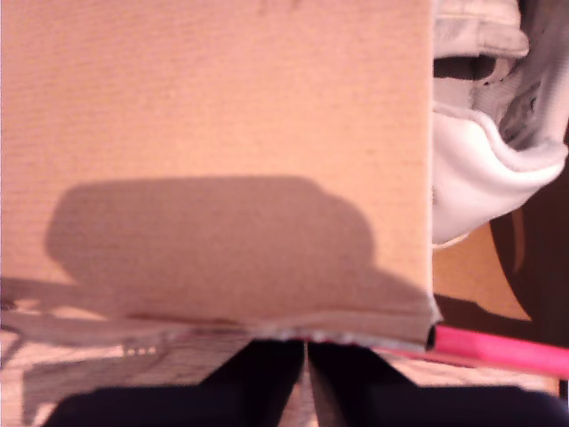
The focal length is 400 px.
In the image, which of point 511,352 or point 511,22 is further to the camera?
point 511,22

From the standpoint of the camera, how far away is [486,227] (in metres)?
0.25

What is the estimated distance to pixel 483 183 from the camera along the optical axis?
6.44 inches

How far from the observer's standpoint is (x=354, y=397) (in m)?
0.07

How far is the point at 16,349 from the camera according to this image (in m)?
0.17

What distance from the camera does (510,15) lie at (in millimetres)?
214

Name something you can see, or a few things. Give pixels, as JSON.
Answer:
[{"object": "flat brown cardboard panel", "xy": [213, 133]}]

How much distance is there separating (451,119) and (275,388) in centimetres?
12.6

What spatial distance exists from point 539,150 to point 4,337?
0.778ft

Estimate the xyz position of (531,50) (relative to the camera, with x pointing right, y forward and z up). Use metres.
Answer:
(0.121, 0.206, 0.088)

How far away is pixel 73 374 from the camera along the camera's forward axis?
0.18 metres

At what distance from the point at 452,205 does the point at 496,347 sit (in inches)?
3.36

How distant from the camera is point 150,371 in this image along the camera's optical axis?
184 mm

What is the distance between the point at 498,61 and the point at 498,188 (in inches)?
3.52

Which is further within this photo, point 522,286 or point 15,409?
point 522,286

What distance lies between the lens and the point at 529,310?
237 millimetres

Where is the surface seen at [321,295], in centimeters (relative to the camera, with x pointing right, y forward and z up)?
(0.6, 9.6, -1.8)

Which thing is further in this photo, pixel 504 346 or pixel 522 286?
pixel 522 286
